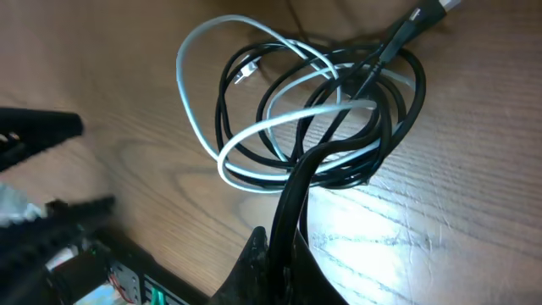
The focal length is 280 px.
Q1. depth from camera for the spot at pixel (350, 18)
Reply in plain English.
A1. Along the camera's viewing axis, the spot at pixel (350, 18) is 19.2 centimetres out.

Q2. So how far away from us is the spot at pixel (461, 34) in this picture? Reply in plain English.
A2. In camera coordinates, the spot at pixel (461, 34) has a depth of 16.4 centimetres.

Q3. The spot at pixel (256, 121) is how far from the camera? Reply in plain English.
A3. The spot at pixel (256, 121) lies at roughly 23.7 centimetres from the camera.

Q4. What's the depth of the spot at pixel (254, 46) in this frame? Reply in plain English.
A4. From the viewpoint of this photo, the spot at pixel (254, 46) is 23.3 centimetres away.

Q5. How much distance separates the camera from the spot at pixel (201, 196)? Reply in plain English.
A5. The z-distance from the camera to the spot at pixel (201, 196) is 32.5 centimetres.

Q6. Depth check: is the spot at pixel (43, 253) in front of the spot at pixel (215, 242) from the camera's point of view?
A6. Yes

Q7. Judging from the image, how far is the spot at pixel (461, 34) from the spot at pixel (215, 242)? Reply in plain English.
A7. The straight-line distance between the spot at pixel (461, 34) and the spot at pixel (215, 242) is 30.8 centimetres.

